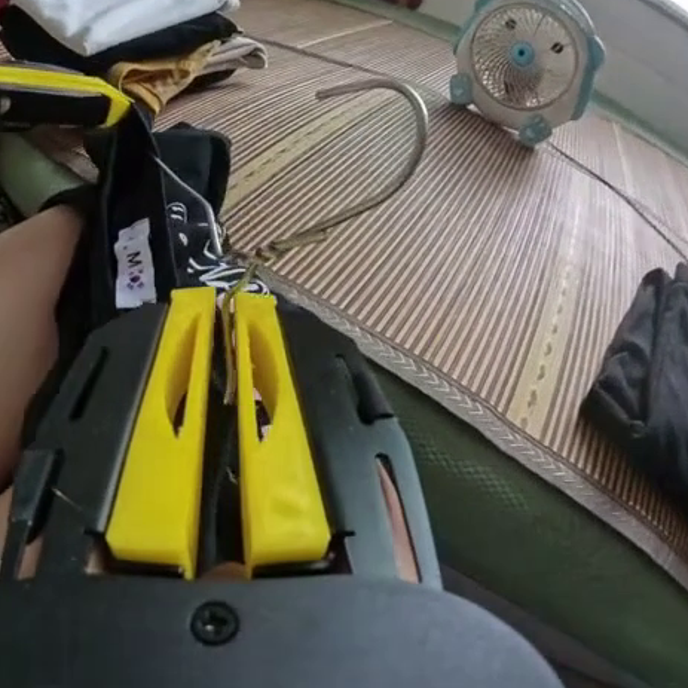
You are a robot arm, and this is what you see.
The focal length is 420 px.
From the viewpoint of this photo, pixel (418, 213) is 24 inches away.
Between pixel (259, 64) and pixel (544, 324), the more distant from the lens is pixel (259, 64).
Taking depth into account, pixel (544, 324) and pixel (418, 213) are 9 inches apart.
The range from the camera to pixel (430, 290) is 20 inches.
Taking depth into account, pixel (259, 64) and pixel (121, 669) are 37 inches apart.
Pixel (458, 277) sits 21 inches from the camera.
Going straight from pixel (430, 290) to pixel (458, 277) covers 2 inches.
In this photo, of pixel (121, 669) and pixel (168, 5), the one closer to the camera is pixel (121, 669).
